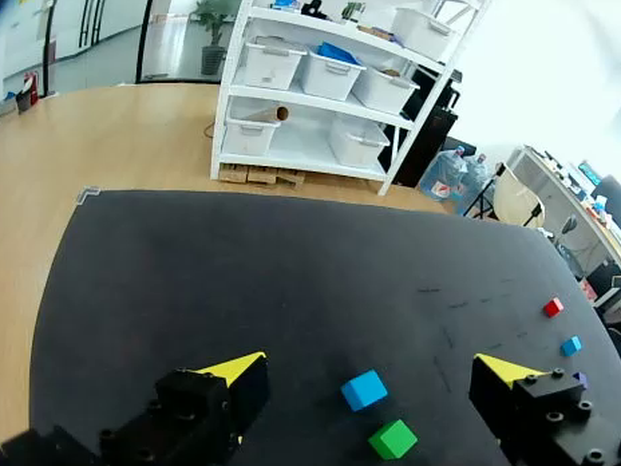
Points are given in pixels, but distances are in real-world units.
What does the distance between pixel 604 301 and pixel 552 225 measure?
1.059 meters

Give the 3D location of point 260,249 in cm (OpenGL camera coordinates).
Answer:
(-6.5, -2.1, -36.2)

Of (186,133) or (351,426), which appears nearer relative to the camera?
(351,426)

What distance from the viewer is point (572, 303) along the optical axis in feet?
1.559

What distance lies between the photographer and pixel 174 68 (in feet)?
8.080

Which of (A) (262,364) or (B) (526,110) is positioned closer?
(A) (262,364)

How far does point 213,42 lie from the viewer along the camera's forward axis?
2.379 m

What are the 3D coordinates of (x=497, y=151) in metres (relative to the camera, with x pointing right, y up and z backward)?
(1.762, 0.841, -2.223)

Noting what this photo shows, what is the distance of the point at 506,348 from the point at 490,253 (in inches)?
9.30

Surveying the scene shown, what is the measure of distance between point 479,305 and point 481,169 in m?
1.885

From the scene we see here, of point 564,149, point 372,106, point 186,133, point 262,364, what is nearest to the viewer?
point 262,364

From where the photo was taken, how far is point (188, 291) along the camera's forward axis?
292mm

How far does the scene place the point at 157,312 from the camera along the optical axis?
26.3 centimetres

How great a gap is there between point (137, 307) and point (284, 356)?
17.1 cm

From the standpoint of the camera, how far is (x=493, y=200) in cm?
157.6

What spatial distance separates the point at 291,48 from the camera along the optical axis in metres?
1.154

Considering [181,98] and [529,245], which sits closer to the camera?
[529,245]

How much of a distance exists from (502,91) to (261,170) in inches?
82.63

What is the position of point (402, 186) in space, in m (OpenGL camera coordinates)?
(0.687, 0.360, -2.047)

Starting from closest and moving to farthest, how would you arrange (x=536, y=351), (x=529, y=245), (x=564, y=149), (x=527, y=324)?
(x=536, y=351), (x=527, y=324), (x=529, y=245), (x=564, y=149)

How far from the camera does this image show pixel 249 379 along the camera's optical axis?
3.62 inches

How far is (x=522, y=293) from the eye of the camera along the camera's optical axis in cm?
44.2

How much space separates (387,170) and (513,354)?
1.650 m
